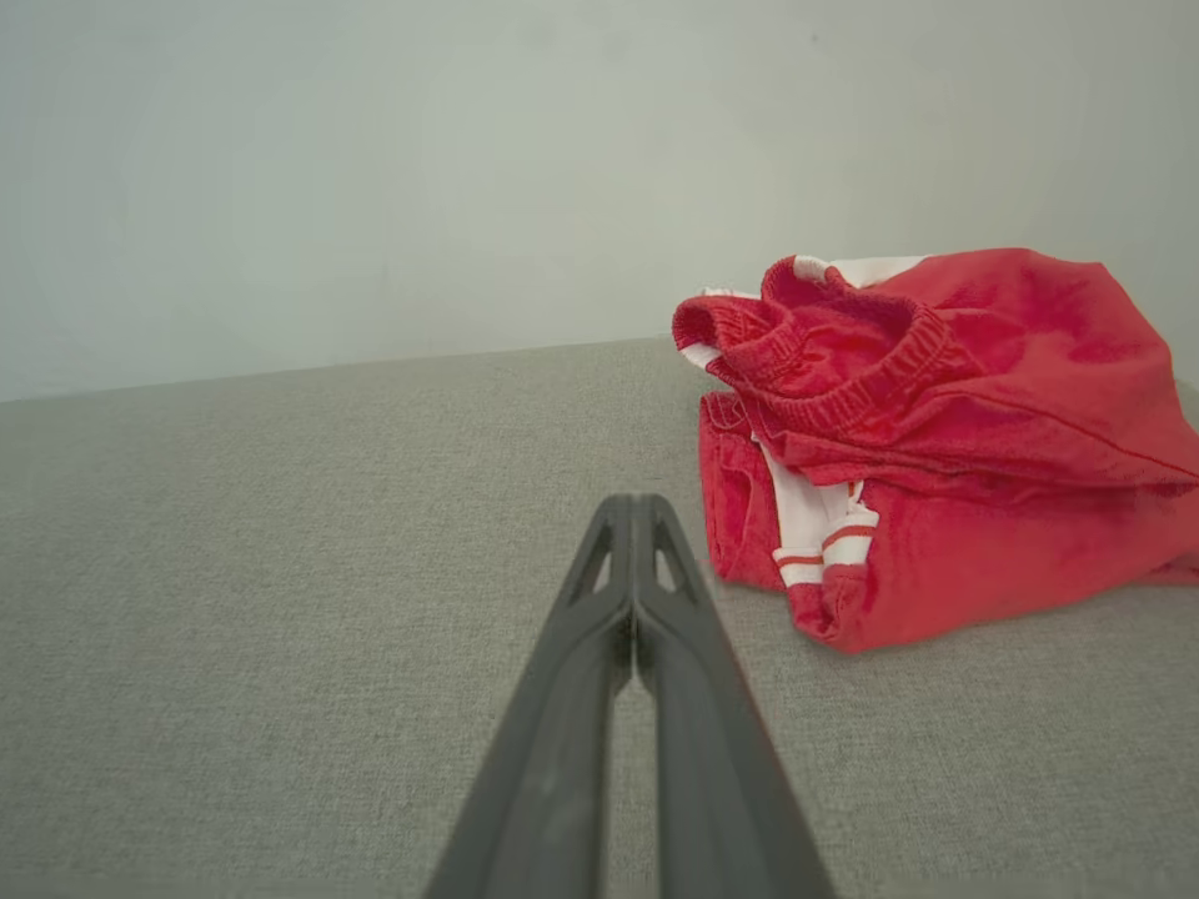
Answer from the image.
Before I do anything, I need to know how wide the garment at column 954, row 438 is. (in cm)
18.5 centimeters

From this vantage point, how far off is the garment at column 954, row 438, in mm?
224 millimeters

